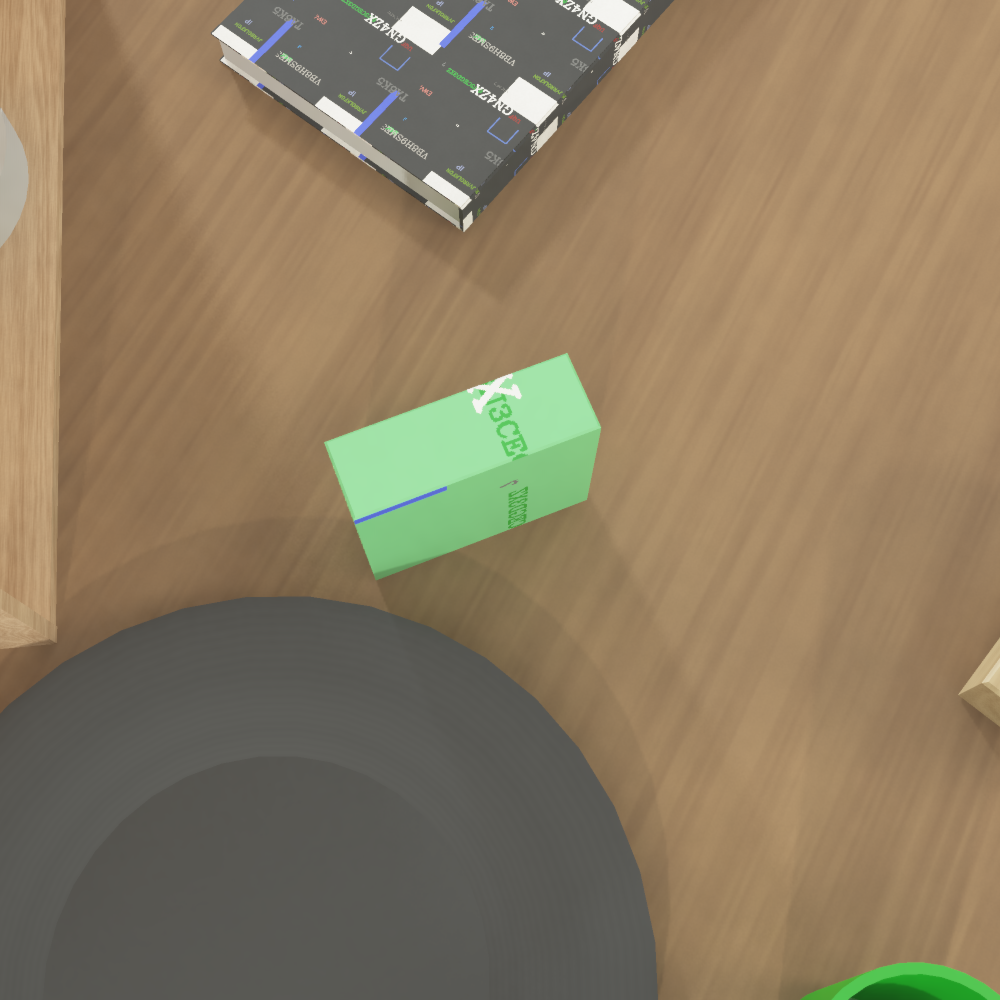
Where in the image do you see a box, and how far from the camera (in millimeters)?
[468, 465], 400 millimeters

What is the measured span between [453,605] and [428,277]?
0.135 m

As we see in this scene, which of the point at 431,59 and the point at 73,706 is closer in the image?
the point at 73,706

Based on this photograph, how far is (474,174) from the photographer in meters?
0.499

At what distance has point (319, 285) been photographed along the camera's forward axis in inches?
19.83

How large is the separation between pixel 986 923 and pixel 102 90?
0.470 meters

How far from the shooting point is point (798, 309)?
50.0cm

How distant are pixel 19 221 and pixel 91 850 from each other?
0.814ft

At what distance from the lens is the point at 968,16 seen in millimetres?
544

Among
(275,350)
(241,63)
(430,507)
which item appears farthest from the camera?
(241,63)

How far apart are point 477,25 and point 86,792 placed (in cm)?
33.6

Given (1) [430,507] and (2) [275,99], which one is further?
(2) [275,99]

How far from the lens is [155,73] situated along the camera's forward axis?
53.6 cm

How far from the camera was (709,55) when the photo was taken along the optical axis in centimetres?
53.8

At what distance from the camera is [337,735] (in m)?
0.440

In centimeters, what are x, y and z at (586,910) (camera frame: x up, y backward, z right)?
(-13.5, -41.6, 2.8)

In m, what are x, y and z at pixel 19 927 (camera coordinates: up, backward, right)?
(-0.142, -0.420, -0.159)

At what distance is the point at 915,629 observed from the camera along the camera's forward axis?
45.9 cm
